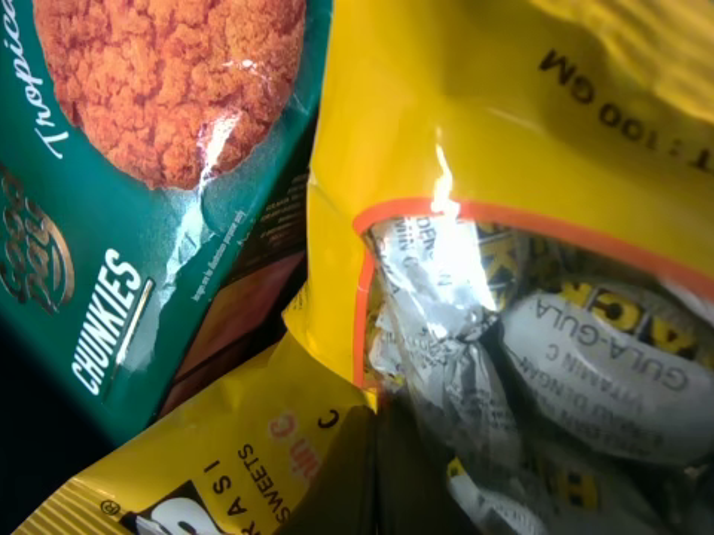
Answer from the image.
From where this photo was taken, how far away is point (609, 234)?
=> 2.2 inches.
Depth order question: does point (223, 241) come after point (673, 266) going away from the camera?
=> Yes.
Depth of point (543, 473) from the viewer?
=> 2.7 inches.
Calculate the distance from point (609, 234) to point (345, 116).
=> 1.5 inches.
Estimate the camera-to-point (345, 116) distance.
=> 2.7 inches.
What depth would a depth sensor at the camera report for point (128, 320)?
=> 4.4 inches.
